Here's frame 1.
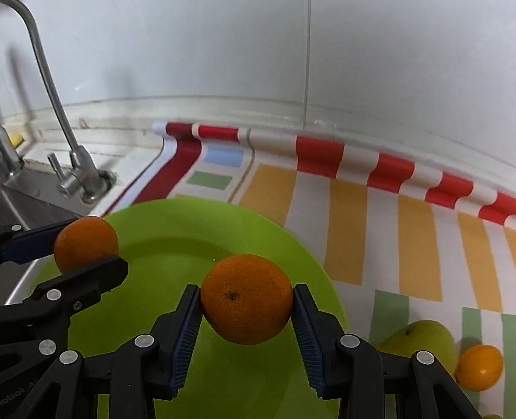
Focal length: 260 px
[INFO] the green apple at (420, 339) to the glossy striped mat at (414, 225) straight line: 13.0 cm
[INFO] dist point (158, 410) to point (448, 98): 31.0 cm
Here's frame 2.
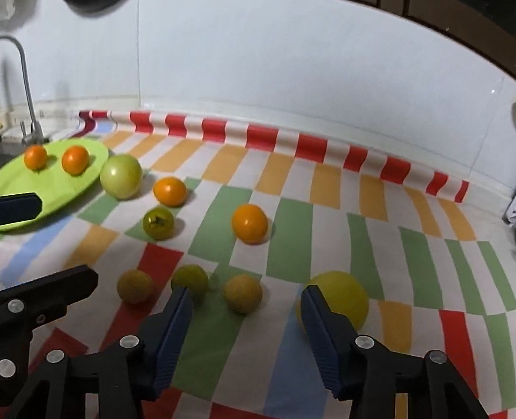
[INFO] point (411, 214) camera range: 31.1 cm
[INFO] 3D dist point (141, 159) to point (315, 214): 24.5 cm
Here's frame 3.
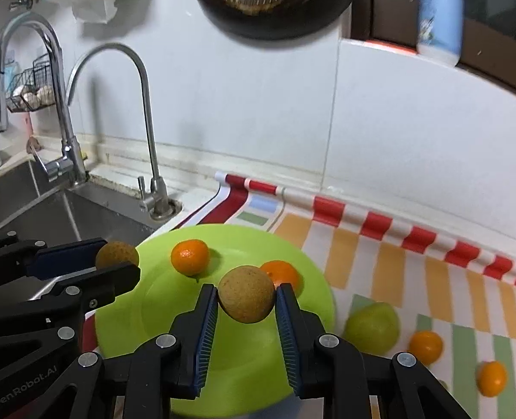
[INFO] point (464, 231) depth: 28.4 cm
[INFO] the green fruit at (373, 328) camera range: 17.8 cm
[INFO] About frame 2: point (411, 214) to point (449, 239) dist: 6.4 cm
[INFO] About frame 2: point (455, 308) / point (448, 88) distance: 30.3 cm
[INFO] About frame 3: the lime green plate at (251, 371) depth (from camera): 17.5 cm
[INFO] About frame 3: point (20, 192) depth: 46.0 cm
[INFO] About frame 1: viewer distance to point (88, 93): 28.6 cm
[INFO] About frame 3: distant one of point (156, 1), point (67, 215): Point (67, 215)
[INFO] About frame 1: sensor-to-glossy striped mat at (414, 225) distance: 20.2 cm
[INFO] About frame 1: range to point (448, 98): 17.1 cm
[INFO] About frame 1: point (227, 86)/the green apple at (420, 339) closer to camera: The green apple at (420, 339)
